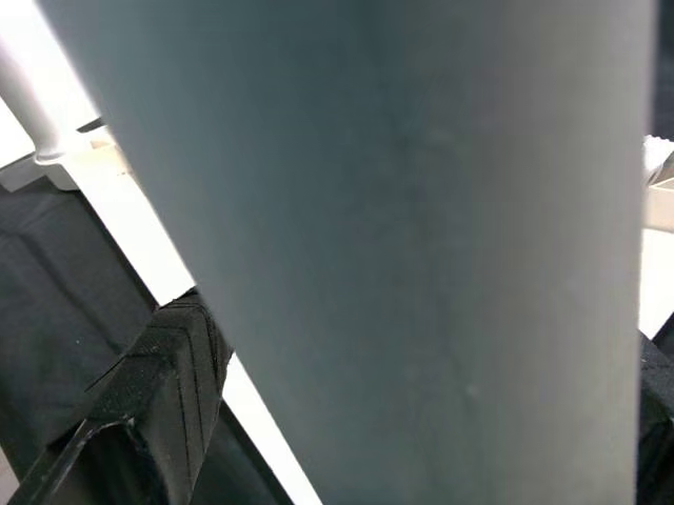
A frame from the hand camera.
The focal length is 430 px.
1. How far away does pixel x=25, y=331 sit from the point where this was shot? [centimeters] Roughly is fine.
It's roughly 32 centimeters from the lens.
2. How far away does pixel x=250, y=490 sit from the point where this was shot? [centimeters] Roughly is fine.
It's roughly 22 centimeters from the lens.
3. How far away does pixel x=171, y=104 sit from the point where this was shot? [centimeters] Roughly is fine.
It's roughly 6 centimeters from the lens.
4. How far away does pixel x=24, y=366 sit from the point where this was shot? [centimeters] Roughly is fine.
It's roughly 30 centimeters from the lens.
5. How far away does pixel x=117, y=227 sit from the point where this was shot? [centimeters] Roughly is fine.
It's roughly 39 centimeters from the lens.
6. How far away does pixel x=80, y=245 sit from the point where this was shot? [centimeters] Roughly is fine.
It's roughly 39 centimeters from the lens.
